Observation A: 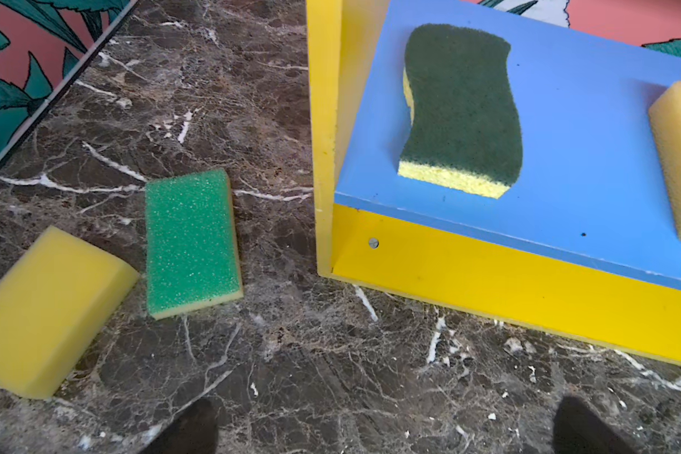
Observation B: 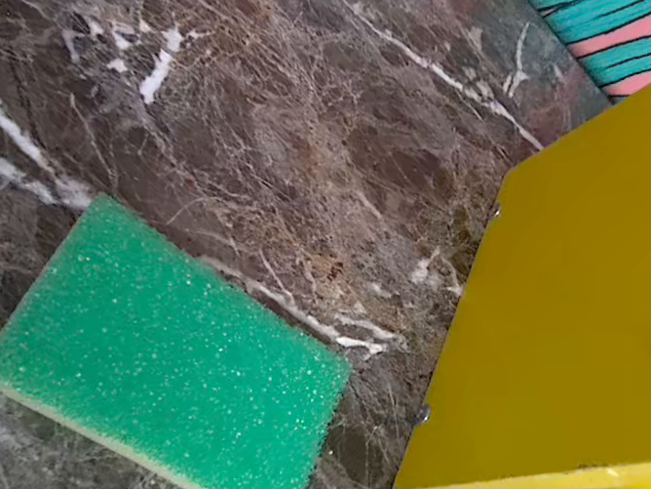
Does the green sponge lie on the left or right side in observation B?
left
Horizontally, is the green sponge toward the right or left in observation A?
right
